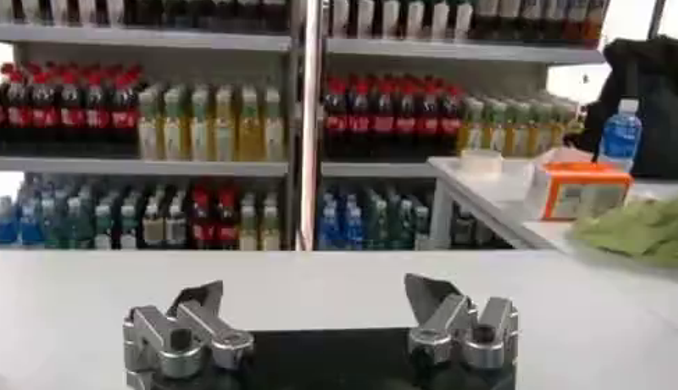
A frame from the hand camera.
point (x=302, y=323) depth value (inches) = 19.1
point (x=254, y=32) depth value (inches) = 50.6
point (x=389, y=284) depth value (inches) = 22.8
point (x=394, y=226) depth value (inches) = 58.3
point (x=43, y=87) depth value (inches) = 47.7
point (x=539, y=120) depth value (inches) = 58.3
